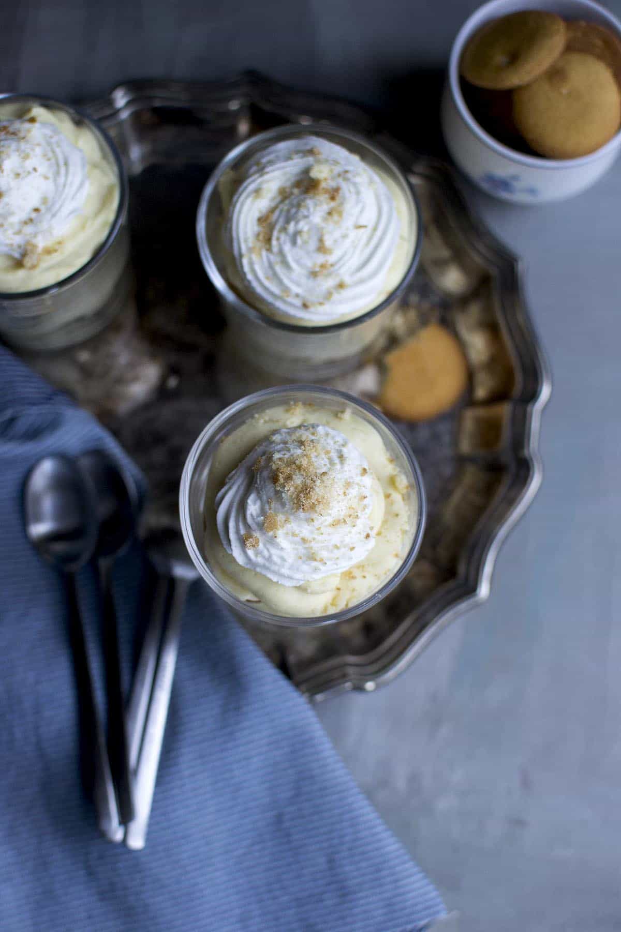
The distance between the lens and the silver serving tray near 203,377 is 48 cm.
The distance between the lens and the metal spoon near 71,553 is 45 cm.
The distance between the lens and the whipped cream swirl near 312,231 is 40 cm.
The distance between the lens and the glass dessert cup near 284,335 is 42 cm.
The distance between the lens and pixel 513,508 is 46 cm.
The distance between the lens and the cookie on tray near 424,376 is 48 cm.
